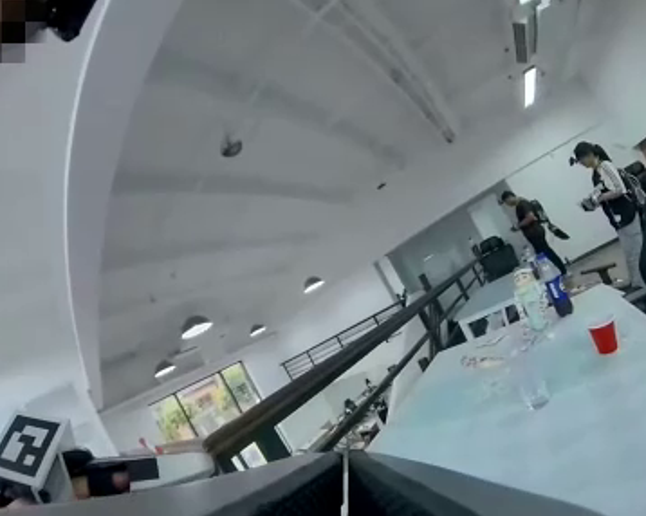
Query: Is the spot at pixel (518, 444) farther from the camera than the spot at pixel (249, 318), or is it the other way around? Use a full sentence.
Result: Looking at the spot at pixel (518, 444) and the spot at pixel (249, 318), the one further back is the spot at pixel (249, 318).
Query: Is the spot at pixel (414, 374) farther from the camera than the spot at pixel (365, 67), or is it the other way around? Use a full sentence.
Result: Looking at the spot at pixel (414, 374) and the spot at pixel (365, 67), the one further back is the spot at pixel (414, 374).
Query: Is the spot at pixel (511, 394) farther from the camera than the spot at pixel (437, 121), or is it the other way around? Use a full sentence.
Result: Looking at the spot at pixel (511, 394) and the spot at pixel (437, 121), the one further back is the spot at pixel (437, 121).
Query: depth from camera for the spot at pixel (305, 156)
I need it in m. A rough figure will do. Use a full sentence.
Result: The spot at pixel (305, 156) lies at roughly 4.4 m from the camera.
